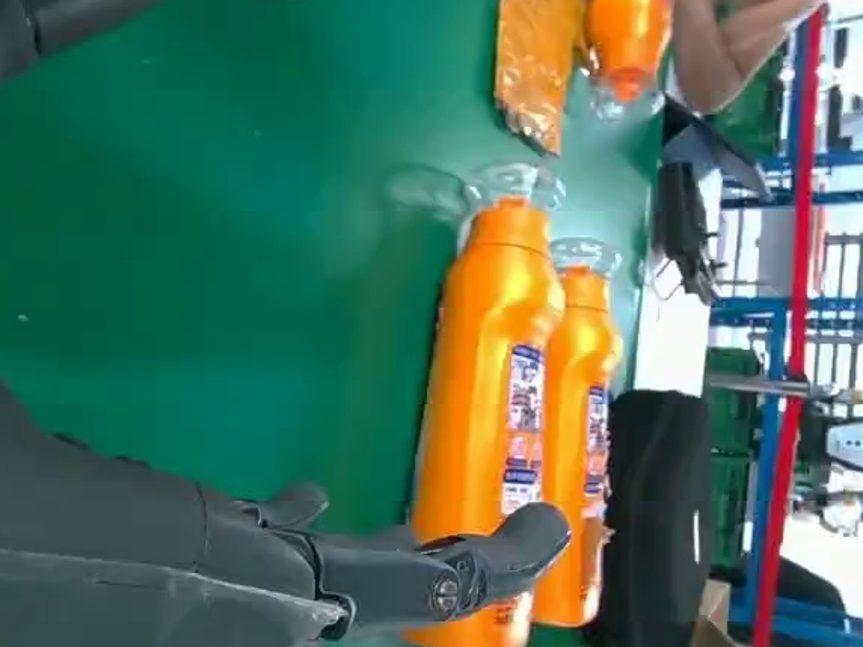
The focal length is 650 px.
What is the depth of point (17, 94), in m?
0.191
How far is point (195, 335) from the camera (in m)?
0.255
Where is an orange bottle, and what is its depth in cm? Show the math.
Location: (584, 349)
Edges: (559, 624), (592, 268)
Span in the image = sqrt((592 - 559)^2 + (624 - 268)^2) = 358 px
Actual span: about 25.8 cm
Distance = focal length * actual span / span in the image = 650 * 25.8 / 358 = 46.8 cm
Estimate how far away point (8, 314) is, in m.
0.195
